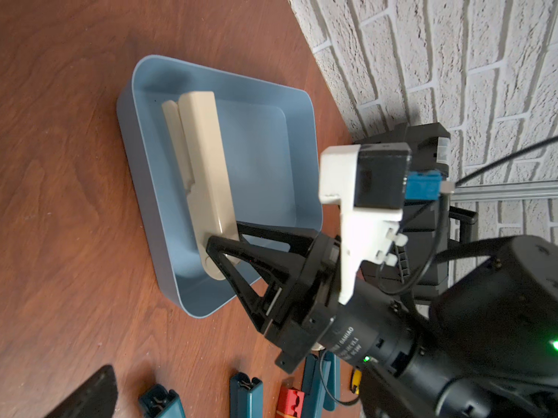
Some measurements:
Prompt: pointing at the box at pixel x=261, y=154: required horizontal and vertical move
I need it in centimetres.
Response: Right: 2.5 centimeters, up: 2.0 centimeters.

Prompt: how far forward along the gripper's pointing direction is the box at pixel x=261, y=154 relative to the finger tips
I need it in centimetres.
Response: Roughly 27.4 centimeters.

